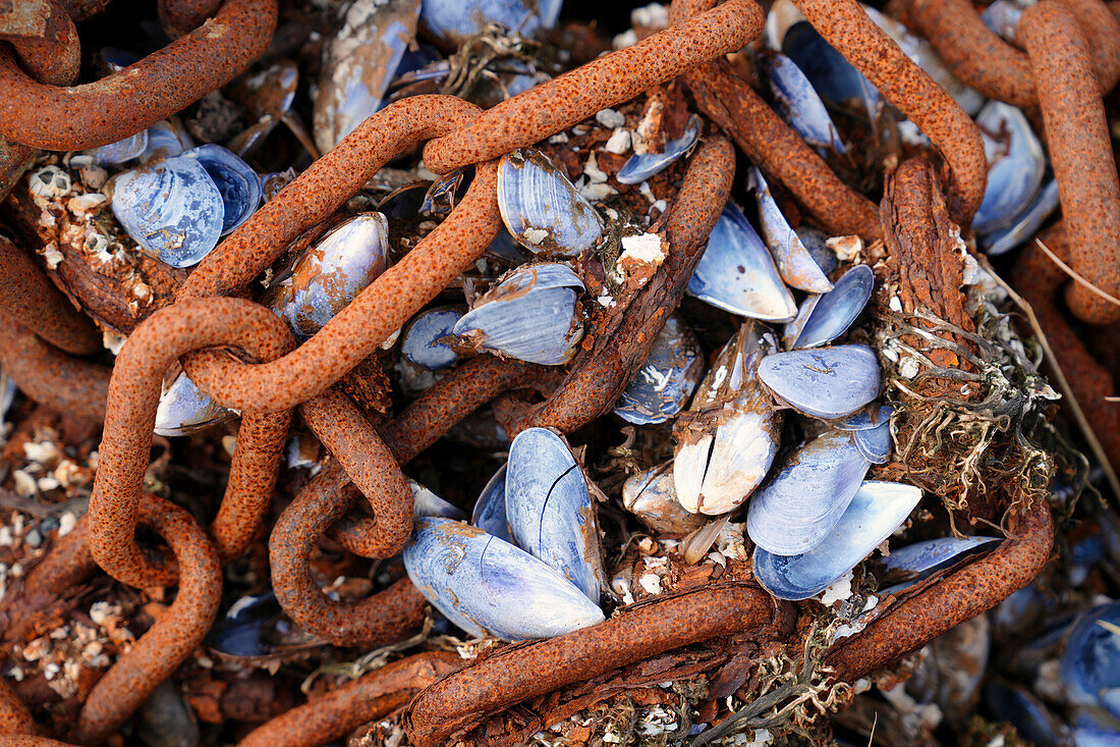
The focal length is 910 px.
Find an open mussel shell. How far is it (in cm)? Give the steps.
Pixel: (492, 584)
Endpoints: (406, 546), (602, 621)
Size in pixels = √((602 - 406)² + (621 - 546)²) = 210 px
True size ≈ 5.0 cm
Distance from the camera = focal length · true size / size in pixels = 910 · 5.0 / 210 = 21.7 cm
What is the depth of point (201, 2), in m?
0.223
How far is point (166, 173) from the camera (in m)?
0.223
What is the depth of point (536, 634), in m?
0.213
